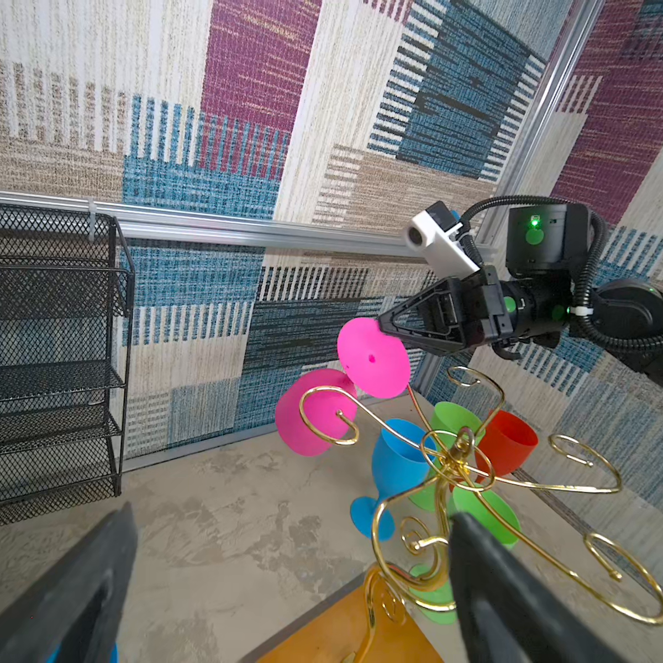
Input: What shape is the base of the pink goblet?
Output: The base of the pink goblet is a flat, round disc.
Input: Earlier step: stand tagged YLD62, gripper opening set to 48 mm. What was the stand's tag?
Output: YLD62
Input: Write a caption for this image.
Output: A robot arm handles a pink goblet beside a curly gold stand.
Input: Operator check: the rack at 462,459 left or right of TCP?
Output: right
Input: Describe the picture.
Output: A black robot arm holds a pink goblet by its base near a curly gold metal stand with blue, green and red goblets around it, with a black mesh shelf unit to the left and patterned panels behind.
